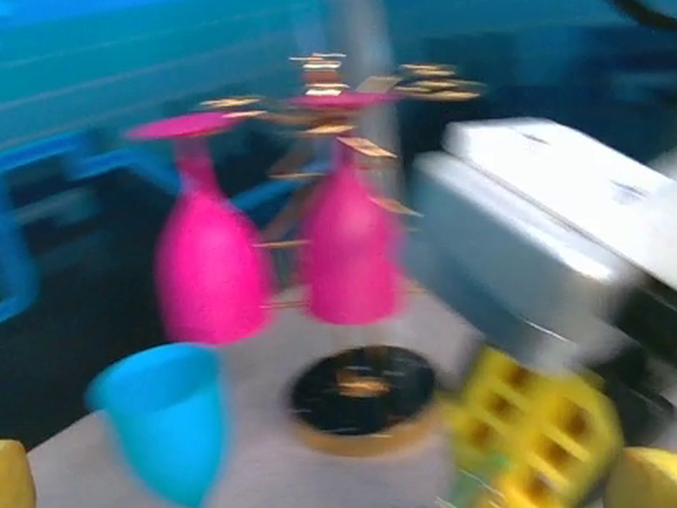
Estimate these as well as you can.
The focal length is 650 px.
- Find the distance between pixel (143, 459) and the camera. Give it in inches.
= 15.8
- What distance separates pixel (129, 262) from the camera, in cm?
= 70.9
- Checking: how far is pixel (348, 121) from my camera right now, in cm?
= 46.1
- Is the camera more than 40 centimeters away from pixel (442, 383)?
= Yes
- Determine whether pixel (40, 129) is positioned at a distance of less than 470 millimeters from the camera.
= No
